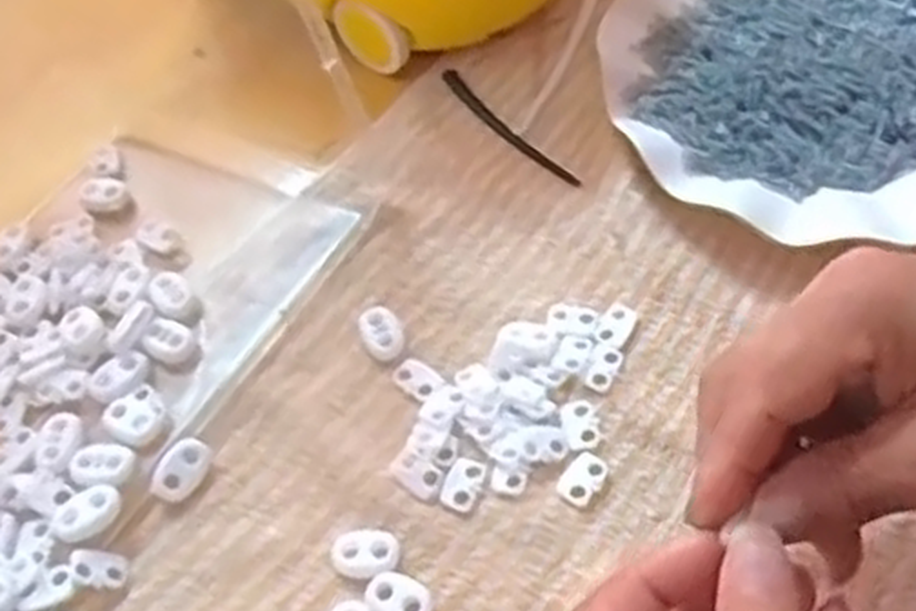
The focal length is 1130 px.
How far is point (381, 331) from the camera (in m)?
0.422
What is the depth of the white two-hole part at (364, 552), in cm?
37.4
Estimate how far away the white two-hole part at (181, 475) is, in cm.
39.3
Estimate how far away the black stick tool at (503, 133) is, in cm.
49.0
